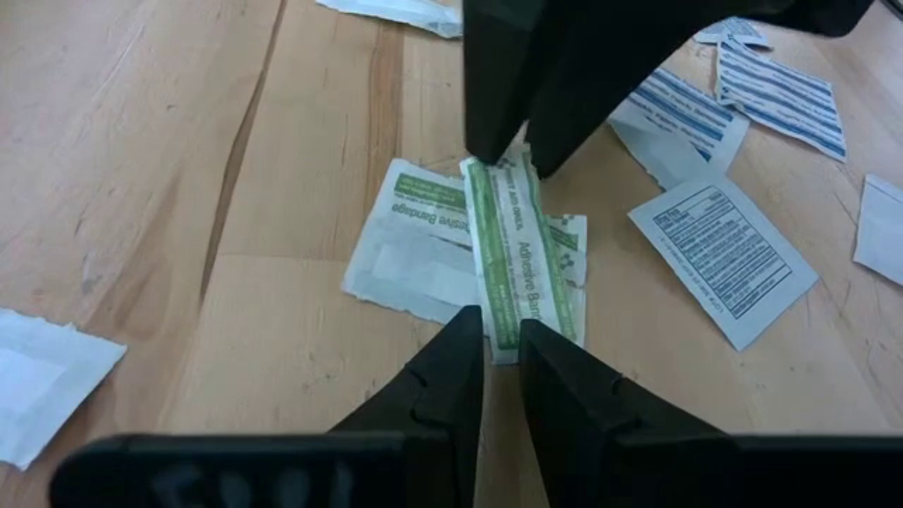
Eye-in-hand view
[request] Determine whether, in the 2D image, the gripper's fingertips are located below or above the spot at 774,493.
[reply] Above.
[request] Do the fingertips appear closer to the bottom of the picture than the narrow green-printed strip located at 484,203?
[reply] Yes.
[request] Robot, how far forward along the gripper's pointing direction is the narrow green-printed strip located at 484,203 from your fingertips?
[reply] Roughly 2.6 centimetres.
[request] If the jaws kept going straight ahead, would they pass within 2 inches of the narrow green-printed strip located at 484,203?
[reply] Yes.
